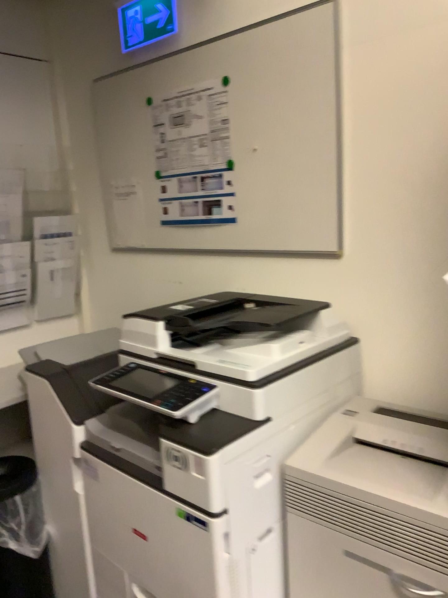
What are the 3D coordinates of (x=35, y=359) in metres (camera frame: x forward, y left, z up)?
(1.87, 0.71, -0.25)

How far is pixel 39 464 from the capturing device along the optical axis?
1.77 m

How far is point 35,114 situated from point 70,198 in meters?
0.41

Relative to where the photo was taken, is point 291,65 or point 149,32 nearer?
point 291,65

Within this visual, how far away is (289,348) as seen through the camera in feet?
4.50

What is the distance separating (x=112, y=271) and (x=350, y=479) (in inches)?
61.9

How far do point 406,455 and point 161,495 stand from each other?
62 cm

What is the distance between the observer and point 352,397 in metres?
1.53

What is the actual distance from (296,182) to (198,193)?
436 millimetres

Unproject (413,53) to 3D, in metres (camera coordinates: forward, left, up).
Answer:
(1.33, -0.51, 0.64)

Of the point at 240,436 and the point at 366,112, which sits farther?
the point at 366,112

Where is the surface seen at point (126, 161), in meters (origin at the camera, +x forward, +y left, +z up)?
(2.15, 0.42, 0.56)

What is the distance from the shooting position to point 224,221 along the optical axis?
1858 mm

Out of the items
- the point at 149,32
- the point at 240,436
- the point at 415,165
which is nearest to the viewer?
the point at 240,436

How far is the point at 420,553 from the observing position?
1040 millimetres

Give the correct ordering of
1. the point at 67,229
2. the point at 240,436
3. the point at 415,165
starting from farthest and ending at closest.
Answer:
the point at 67,229, the point at 415,165, the point at 240,436

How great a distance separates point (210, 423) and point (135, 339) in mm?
406

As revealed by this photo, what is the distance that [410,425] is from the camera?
4.34 feet

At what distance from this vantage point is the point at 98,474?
146 centimetres

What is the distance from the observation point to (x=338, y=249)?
158 cm

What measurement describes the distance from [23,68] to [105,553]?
206 cm

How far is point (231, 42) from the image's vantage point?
1695mm

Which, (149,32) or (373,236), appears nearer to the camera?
(373,236)
